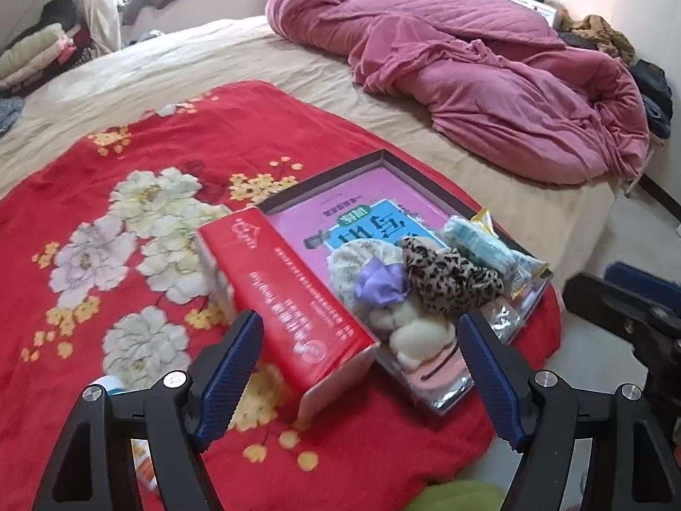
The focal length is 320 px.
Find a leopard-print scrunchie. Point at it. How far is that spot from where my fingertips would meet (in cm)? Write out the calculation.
Where the fingertips would meet: pixel (363, 312), depth ≈ 13.1 cm
Leopard-print scrunchie: pixel (448, 271), depth ≈ 26.3 cm
Forward = object depth - fingertip depth = 26.3 - 13.1 = 13.2 cm
Right of the fingertips ≈ 7.1 cm
Down from the fingertips ≈ 0.0 cm
Straight-line distance = √(forward² + right² + down²) = √(13.2² + 7.1² + 0.0²) = 15.0 cm
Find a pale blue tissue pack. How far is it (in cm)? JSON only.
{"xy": [479, 240], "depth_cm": 27.8}
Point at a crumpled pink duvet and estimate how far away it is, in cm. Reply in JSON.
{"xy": [473, 72], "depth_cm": 52.2}
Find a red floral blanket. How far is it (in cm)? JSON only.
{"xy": [112, 196], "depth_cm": 38.9}
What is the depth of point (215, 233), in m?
0.262
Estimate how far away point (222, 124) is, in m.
0.546
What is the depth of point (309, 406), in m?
0.208
